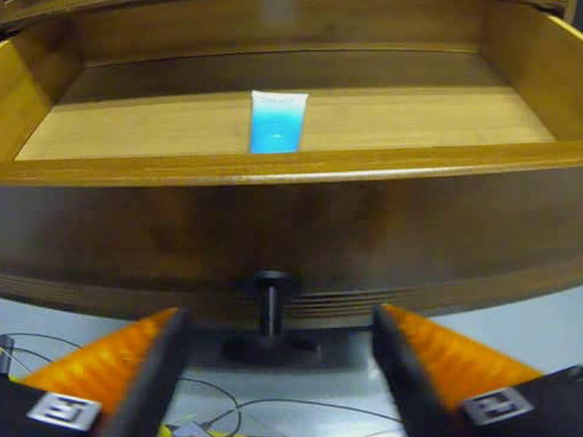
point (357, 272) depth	5.8 inches
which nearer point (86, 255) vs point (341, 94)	point (86, 255)
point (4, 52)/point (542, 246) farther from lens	point (4, 52)
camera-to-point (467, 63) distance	14.6 inches
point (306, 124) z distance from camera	12.1 inches
